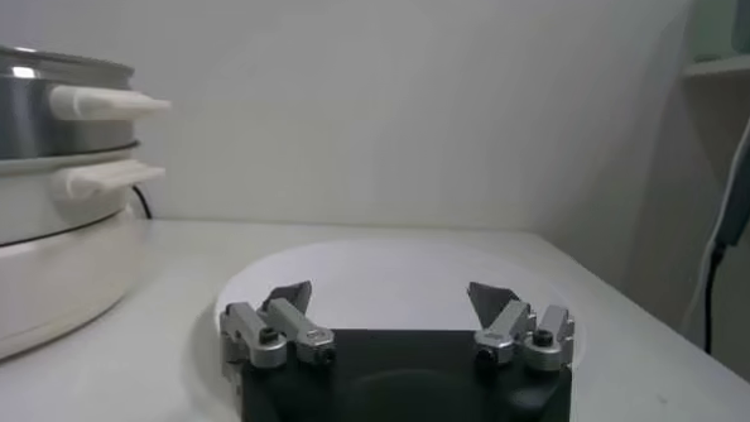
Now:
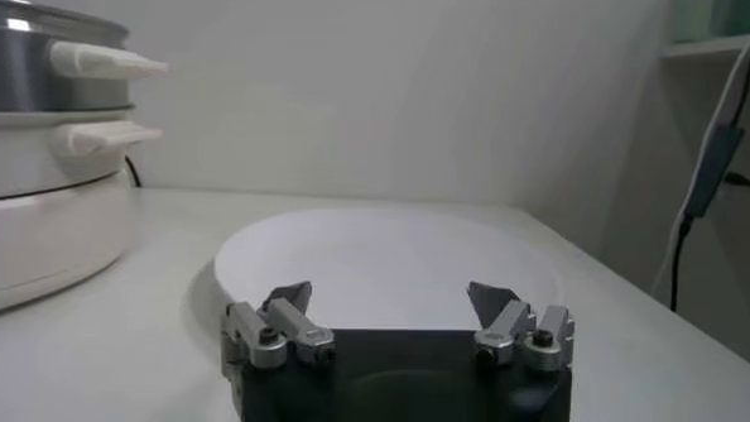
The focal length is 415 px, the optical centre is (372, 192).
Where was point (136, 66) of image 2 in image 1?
[137, 107]
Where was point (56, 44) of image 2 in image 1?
[55, 90]
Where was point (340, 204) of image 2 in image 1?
[351, 233]
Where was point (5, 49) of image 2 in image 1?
[8, 97]
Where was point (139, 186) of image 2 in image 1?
[149, 217]
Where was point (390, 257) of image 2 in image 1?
[401, 293]
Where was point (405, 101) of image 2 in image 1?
[417, 128]
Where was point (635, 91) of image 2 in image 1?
[656, 112]
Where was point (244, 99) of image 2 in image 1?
[254, 129]
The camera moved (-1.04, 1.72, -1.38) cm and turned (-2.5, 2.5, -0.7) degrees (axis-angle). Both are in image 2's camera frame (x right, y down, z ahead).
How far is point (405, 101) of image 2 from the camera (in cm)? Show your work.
Match in image 1: (417, 128)
Lens distortion: small
With the camera's turn undone = (417, 128) rotated by (2.5, -2.5, 0.7) degrees = (400, 110)
Parallax in y = 110 - 101 = 9 px, too small to triangulate
Depth ~ 69.9 cm
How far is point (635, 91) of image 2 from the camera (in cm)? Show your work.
Match in image 1: (656, 112)
Lens distortion: small
With the camera's turn undone = (656, 112) rotated by (2.5, -2.5, 0.7) degrees = (634, 99)
Parallax in y = 99 - 91 = 8 px, too small to triangulate
Depth ~ 73.7 cm
